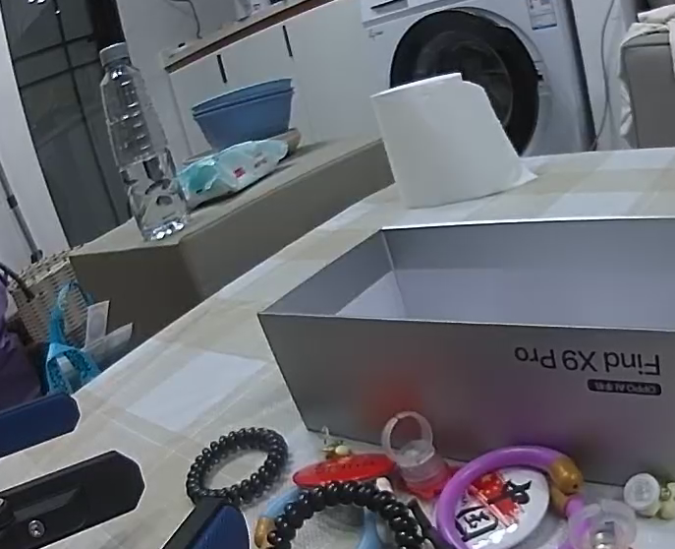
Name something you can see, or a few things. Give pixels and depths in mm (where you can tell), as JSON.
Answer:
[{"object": "purple bracelet", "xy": [513, 527]}, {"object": "black coil band", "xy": [238, 465]}, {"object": "open grey box", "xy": [518, 355], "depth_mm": 185}]

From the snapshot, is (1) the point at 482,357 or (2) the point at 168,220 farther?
(2) the point at 168,220

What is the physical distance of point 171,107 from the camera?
2510 millimetres

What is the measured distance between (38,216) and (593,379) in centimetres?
164.8

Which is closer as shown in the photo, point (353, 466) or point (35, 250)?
point (353, 466)

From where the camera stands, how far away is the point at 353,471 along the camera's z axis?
0.720 feet

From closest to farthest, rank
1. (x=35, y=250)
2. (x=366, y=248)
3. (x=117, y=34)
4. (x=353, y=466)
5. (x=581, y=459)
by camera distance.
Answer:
1. (x=581, y=459)
2. (x=353, y=466)
3. (x=366, y=248)
4. (x=35, y=250)
5. (x=117, y=34)

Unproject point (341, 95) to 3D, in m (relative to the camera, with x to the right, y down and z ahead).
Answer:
(-0.007, -0.577, 1.925)

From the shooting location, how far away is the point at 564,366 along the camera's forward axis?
175 mm

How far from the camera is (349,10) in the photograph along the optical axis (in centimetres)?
177.1

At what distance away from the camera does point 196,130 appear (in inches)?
100.04

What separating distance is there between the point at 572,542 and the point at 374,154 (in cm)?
66.8

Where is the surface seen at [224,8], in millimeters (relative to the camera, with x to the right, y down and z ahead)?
(-590, -1227, 2632)

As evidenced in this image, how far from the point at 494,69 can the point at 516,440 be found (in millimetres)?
1431

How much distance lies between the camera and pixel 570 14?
1.325m

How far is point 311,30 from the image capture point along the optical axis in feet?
6.241

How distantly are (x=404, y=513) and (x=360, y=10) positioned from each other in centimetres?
178.9

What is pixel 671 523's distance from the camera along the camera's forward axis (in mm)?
158
